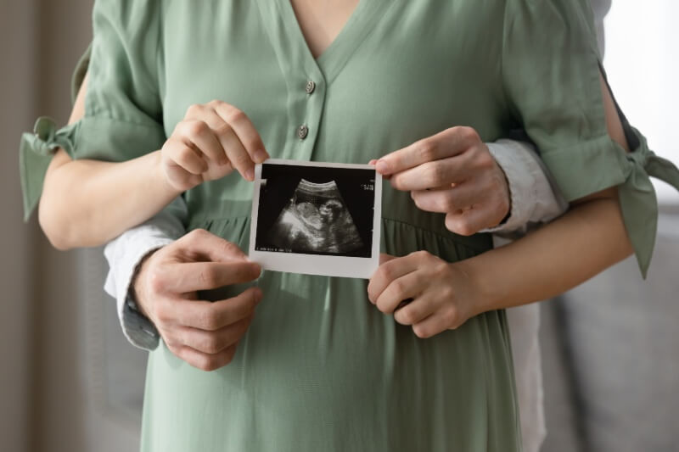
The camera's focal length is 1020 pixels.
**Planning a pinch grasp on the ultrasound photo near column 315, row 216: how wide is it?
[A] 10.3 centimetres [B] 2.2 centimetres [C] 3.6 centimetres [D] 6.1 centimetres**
A

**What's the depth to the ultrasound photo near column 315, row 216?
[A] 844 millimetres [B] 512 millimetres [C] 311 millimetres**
A

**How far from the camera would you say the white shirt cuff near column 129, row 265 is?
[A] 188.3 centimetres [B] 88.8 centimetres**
B

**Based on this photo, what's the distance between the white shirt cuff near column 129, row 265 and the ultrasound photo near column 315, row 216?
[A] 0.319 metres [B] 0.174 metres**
B

